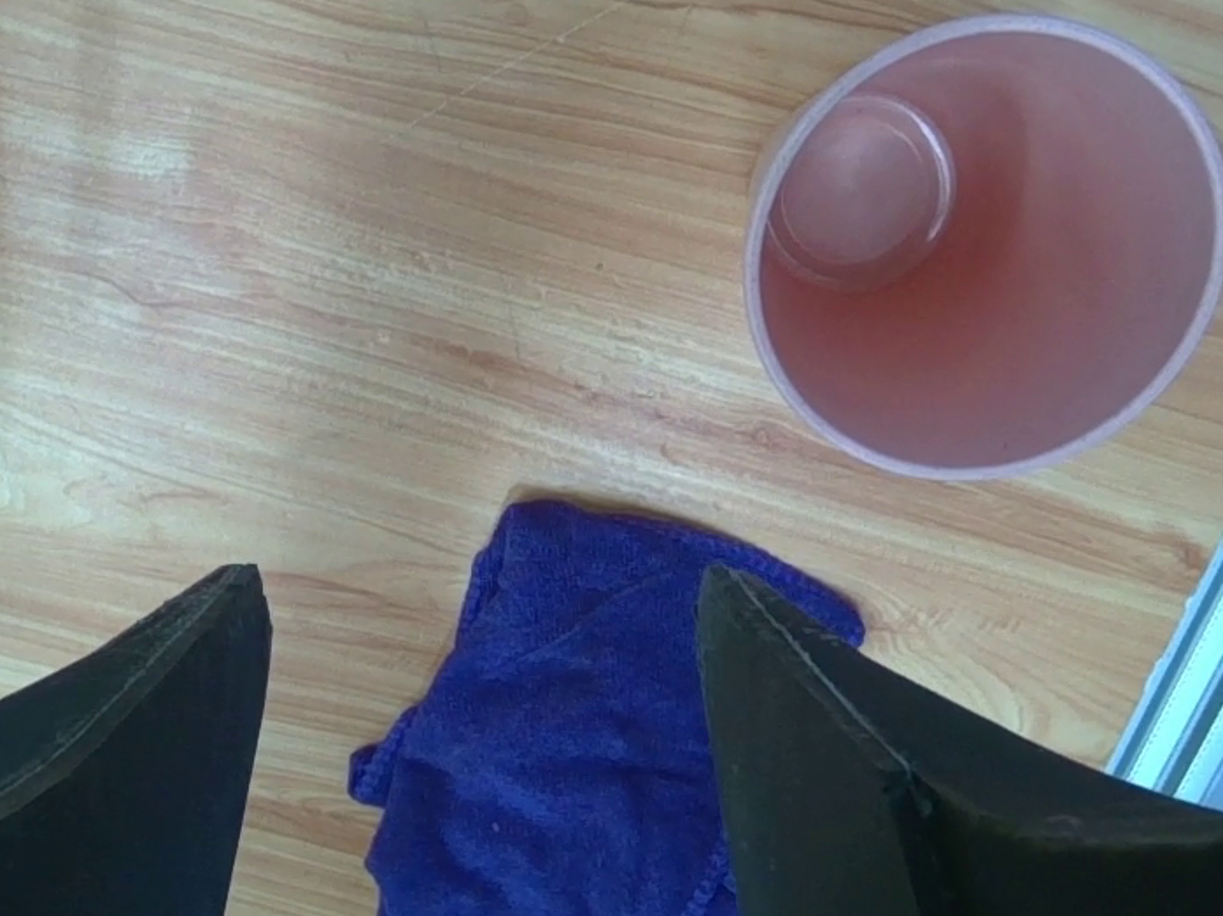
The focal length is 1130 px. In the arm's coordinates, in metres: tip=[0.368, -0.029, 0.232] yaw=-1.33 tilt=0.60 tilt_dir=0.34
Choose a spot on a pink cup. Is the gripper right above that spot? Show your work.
Pink cup: pixel (992, 181)
Spot straight below the gripper: (536, 321)
Gap right in the picture ≈ 0.124 m
Gap up in the picture ≈ 0.044 m
Picture right, in the arm's axes = (cos(yaw), sin(yaw)) = (cos(-1.33), sin(-1.33)) = (0.238, -0.971)
Picture up, in the arm's axes = (-sin(yaw), cos(yaw)) = (0.971, 0.238)
Move = gap right × picture right + gap up × picture up = 0.124 × (0.238, -0.971) + 0.044 × (0.971, 0.238) = (0.072, -0.110) m
New position = tip + move = (0.368, -0.029) + (0.072, -0.110) = (0.440, -0.139) m
Distance to move = √(0.072² + (-0.110)²) = 0.131 m
Lined up (within 0.02 m)? 0.131 ≥ 0.02, so no
